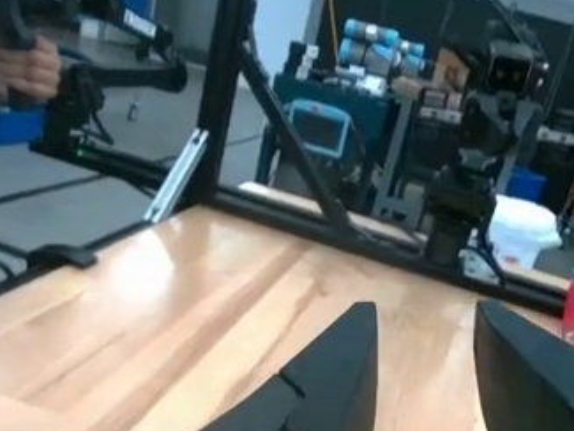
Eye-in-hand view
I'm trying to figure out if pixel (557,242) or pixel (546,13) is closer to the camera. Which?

Pixel (557,242).

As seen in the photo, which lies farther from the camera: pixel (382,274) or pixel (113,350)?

Pixel (382,274).

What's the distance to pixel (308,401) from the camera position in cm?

Approx. 6.6 cm.

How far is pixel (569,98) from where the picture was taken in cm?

Approx. 399.0 cm.

